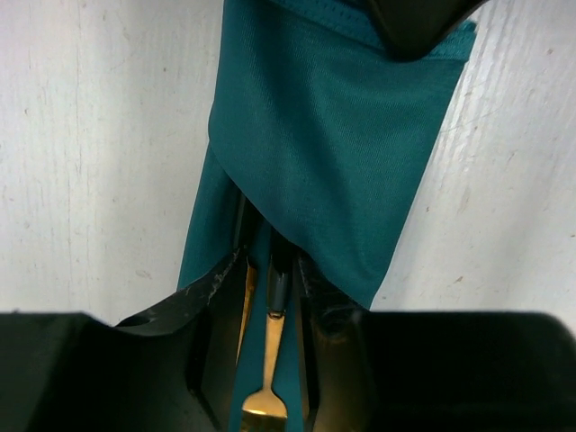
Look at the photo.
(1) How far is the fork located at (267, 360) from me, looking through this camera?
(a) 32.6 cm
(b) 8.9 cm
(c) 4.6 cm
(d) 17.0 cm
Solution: (d) 17.0 cm
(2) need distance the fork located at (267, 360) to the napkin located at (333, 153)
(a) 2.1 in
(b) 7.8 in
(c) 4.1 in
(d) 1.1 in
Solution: (c) 4.1 in
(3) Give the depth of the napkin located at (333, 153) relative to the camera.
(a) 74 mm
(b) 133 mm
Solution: (b) 133 mm
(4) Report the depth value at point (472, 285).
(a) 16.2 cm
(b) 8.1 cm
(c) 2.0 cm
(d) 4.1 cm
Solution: (a) 16.2 cm
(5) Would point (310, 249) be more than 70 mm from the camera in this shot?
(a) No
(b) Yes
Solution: (b) Yes
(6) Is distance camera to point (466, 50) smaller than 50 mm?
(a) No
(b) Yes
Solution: (a) No
